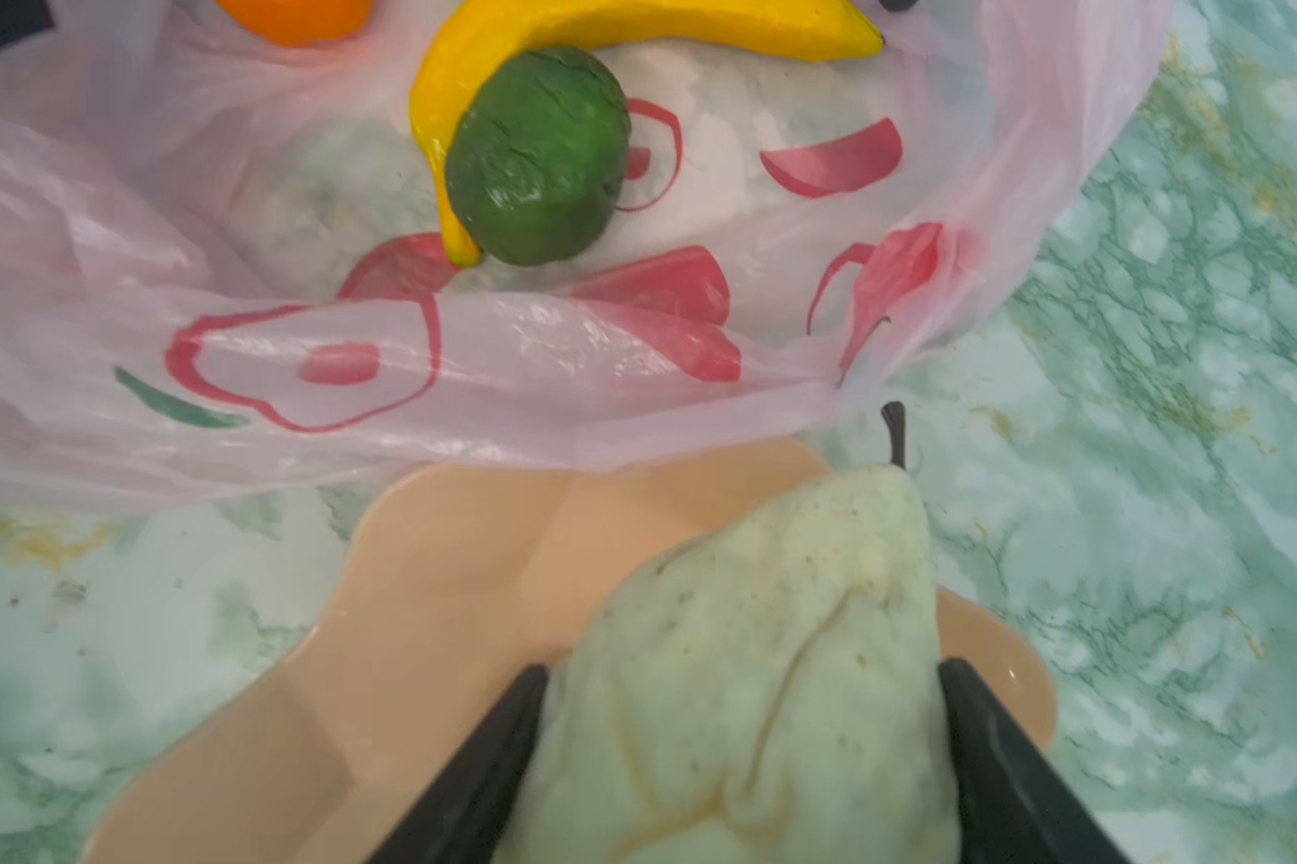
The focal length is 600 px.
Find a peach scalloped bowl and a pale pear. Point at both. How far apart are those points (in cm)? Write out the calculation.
Peach scalloped bowl: at (433, 575), depth ≈ 16.6 cm
Pale pear: at (757, 724), depth ≈ 7.2 cm
Offset across the image ≈ 8.8 cm
Depth offset = 16.6 - 7.2 = 9.4 cm
Distance = √(offset across the image² + depth offset²) = √(8.8² + 9.4²) = 12.9 cm
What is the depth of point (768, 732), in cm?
7.1
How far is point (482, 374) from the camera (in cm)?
16.9
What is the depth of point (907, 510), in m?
0.09
